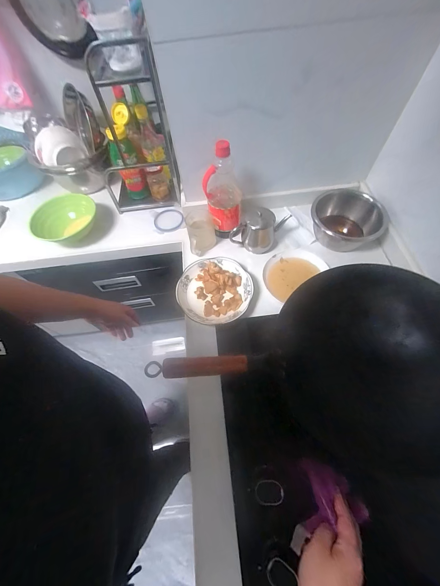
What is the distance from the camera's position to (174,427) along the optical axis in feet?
3.845

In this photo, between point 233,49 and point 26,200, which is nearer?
point 233,49

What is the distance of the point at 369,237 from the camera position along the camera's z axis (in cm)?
59.8

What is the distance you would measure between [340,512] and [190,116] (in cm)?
83.8

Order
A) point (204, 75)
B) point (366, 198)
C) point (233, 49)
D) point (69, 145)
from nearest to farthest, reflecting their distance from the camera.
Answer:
point (233, 49), point (204, 75), point (366, 198), point (69, 145)

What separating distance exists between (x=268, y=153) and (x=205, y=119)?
0.207 m

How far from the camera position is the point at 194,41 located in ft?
1.429

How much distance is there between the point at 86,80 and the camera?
83.1cm

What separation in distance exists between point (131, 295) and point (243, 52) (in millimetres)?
891

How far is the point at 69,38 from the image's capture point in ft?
2.197

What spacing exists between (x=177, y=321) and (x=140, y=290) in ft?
1.500

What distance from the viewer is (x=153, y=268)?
903 millimetres

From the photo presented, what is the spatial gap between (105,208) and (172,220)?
10.61 inches

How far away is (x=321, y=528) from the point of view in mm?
324

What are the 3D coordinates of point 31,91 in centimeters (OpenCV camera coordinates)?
(-64.8, -69.3, 79.8)

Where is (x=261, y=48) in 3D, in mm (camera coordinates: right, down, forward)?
(78, -463, 440)

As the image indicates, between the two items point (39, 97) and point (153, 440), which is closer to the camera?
point (39, 97)

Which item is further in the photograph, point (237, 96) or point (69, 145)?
point (69, 145)

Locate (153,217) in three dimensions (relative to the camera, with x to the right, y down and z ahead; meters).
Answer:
(-0.228, -0.262, 0.801)

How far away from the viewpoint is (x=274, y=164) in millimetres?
715

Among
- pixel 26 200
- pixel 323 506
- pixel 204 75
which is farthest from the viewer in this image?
pixel 26 200

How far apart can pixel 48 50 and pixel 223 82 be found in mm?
678

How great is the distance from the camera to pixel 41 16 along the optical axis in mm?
644
